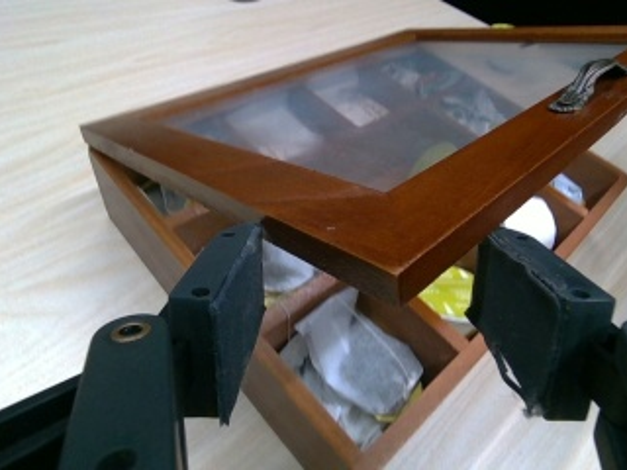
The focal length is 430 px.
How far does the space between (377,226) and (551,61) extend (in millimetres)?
202

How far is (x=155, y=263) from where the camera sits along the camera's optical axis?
212mm

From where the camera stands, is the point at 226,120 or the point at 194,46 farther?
the point at 194,46

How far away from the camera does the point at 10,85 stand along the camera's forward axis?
316 mm

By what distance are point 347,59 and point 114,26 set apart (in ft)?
0.770

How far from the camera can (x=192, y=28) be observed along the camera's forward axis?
1.355ft

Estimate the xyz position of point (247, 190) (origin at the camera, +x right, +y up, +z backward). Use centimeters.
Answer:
(-1.9, 1.3, -12.3)

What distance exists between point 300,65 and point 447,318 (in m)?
0.192

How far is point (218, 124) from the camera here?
212mm

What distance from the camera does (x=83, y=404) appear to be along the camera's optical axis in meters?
0.055

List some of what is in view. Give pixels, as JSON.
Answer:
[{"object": "metal handle", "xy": [582, 81]}]

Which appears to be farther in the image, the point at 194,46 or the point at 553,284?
the point at 194,46

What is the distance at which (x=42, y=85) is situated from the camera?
321 millimetres

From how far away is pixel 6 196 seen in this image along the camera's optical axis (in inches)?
9.84

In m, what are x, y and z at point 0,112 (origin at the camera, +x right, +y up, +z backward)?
(-0.210, 0.083, -0.296)

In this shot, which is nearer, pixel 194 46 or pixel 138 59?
pixel 138 59

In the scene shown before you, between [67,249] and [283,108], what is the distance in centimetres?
13.7

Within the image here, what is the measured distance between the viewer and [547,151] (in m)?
0.113
